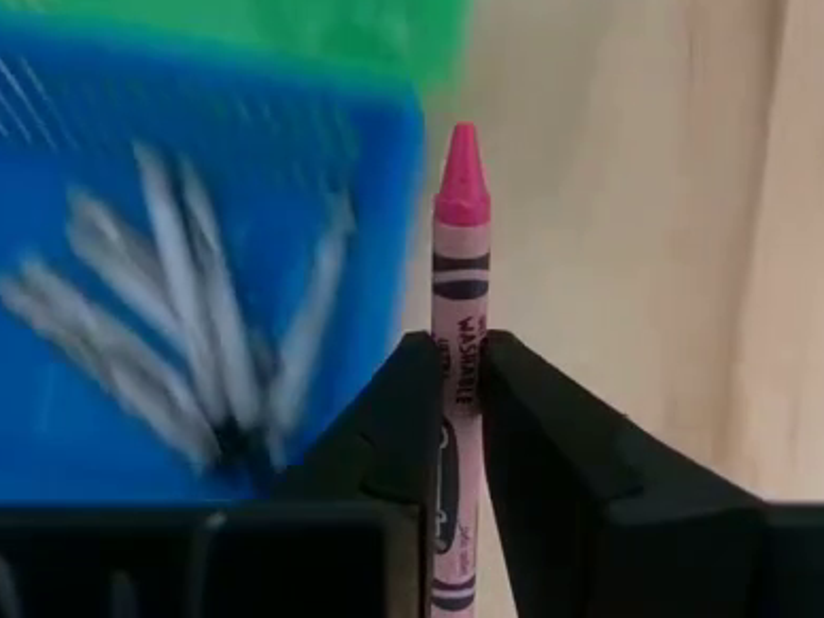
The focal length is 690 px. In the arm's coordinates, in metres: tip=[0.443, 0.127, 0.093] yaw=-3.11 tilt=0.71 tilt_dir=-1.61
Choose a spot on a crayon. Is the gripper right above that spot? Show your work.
Crayon: at (464, 200)
Going straight down, the gripper lands at: (417, 416)
Gap right in the picture ~ -0.003 m
Gap up in the picture ~ 0.018 m
Picture right, in the arm's axes = (cos(yaw), sin(yaw)) = (cos(-3.11), sin(-3.11)) = (-1.000, -0.032)
Picture up, in the arm's axes = (-sin(yaw), cos(yaw)) = (0.032, -1.000)
Move = gap right * picture right + gap up * picture up = -0.003 * (-1.000, -0.032) + 0.018 * (0.032, -1.000) = (0.004, -0.018) m
New position = tip + move = (0.443, 0.127) + (0.004, -0.018) = (0.447, 0.109) m
Distance to move = sqrt(0.004**2 + (-0.018)**2) = 0.018 m
Lined up (within 0.02 m)? 0.018 < 0.02, so yes
